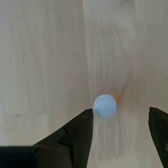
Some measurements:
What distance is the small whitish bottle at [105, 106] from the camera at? The camera is 11.2 cm from the small whitish bottle at [105, 106].
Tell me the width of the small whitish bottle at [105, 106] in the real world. Probably around 1.8 cm.
